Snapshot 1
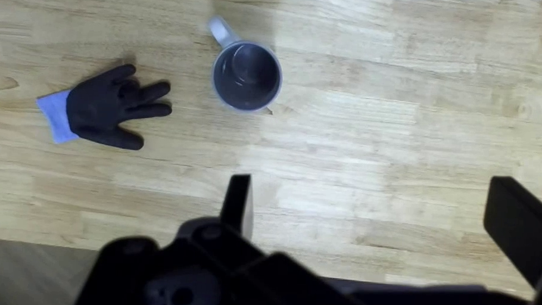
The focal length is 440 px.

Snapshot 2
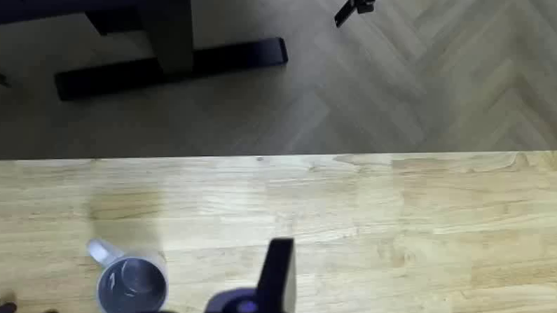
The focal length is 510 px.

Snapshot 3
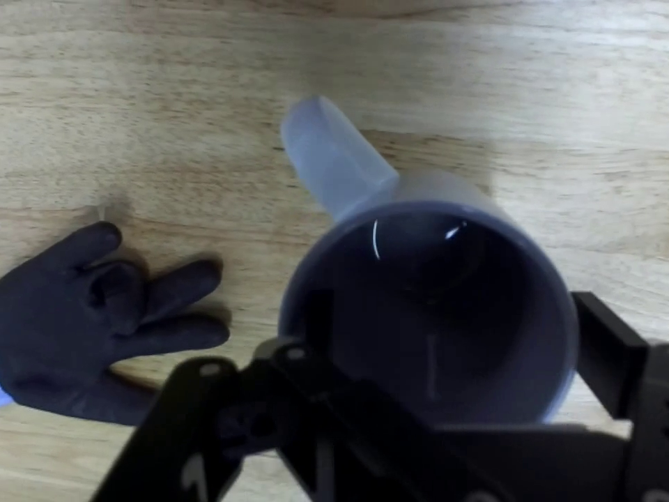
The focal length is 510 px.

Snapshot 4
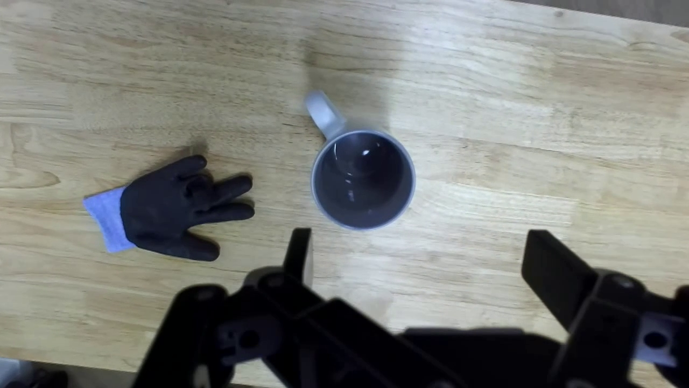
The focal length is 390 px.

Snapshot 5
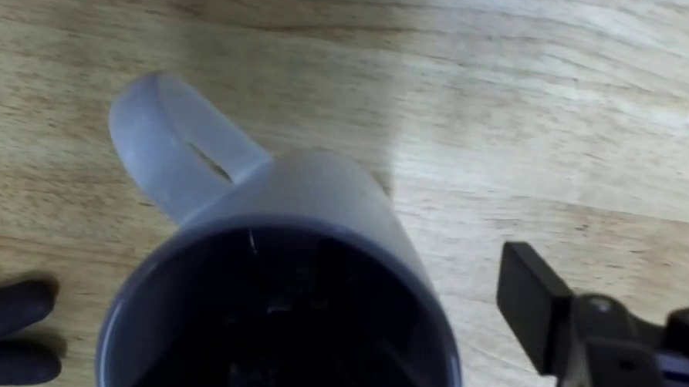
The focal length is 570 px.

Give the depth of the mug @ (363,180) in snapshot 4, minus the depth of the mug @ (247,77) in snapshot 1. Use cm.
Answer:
-20.2 centimeters.
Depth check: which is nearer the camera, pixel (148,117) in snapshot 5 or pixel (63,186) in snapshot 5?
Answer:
Pixel (148,117) in snapshot 5.
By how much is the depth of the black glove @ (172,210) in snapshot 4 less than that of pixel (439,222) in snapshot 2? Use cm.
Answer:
40.5 centimeters.
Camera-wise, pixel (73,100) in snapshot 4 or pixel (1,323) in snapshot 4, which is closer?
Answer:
Pixel (73,100) in snapshot 4.
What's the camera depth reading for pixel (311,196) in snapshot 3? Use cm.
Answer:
About 26.6 centimeters.
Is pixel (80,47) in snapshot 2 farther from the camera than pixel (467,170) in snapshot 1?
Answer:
Yes.
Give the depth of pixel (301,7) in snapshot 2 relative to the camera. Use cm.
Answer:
About 152.4 centimeters.
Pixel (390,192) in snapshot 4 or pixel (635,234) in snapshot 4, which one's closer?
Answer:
Pixel (390,192) in snapshot 4.
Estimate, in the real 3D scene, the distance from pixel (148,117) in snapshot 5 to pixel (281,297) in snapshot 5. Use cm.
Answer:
About 12.5 centimeters.
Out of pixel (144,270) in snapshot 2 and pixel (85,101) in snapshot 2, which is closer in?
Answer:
Pixel (144,270) in snapshot 2.
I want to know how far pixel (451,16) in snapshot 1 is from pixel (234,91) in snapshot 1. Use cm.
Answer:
About 32.7 centimeters.
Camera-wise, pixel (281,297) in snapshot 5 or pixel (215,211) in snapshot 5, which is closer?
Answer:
Pixel (215,211) in snapshot 5.
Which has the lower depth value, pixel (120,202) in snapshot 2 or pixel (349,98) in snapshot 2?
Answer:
Pixel (120,202) in snapshot 2.
